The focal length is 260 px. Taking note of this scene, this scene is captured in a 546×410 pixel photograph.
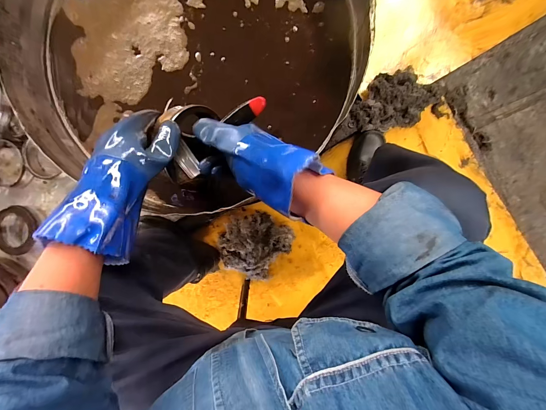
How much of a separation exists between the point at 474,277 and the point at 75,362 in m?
0.371

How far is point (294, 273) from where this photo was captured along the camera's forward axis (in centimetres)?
75.8

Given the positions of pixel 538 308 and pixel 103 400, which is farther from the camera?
pixel 103 400

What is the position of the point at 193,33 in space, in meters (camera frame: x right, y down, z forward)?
(-0.138, -0.296, 0.452)

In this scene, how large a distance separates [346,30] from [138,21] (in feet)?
1.175

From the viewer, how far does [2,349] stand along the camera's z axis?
0.218 meters

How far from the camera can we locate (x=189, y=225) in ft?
2.481

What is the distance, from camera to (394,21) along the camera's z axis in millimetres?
704

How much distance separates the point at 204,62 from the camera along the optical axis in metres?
0.453

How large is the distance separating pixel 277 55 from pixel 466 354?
463 millimetres

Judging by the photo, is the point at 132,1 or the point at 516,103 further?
the point at 516,103

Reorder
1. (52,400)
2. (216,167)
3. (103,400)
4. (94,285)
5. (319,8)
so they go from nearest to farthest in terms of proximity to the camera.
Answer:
(52,400) → (103,400) → (94,285) → (216,167) → (319,8)

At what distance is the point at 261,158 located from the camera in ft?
0.989

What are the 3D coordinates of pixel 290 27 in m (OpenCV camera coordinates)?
(0.029, -0.298, 0.438)

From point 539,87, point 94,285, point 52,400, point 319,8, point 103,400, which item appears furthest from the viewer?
point 539,87

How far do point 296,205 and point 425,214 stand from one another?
0.448 ft

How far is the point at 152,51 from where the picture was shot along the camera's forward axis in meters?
0.456

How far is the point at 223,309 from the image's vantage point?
0.797 metres

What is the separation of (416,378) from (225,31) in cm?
52.5

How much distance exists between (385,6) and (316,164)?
0.694 meters

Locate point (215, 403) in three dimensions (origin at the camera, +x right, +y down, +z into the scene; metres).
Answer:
(-0.046, 0.161, 0.211)

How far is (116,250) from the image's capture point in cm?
28.8

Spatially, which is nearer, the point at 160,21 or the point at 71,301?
the point at 71,301
